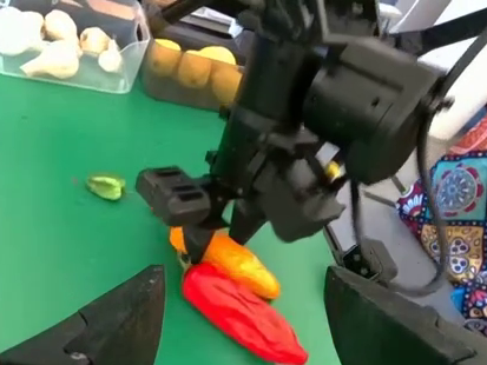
**Question:** I'm about to grab the cream-white garlic bulb near <57, 62>. How wide is it?
**Answer:** Looks like 2.1 in.

**Question:** What's the straight distance from the orange carrot near <229, 257> over to the cream-white garlic bulb near <57, 62>?
**Answer:** 12.9 in

**Question:** The cream-white garlic bulb near <57, 62> or the orange carrot, farther from camera?
**Answer:** The cream-white garlic bulb is further away.

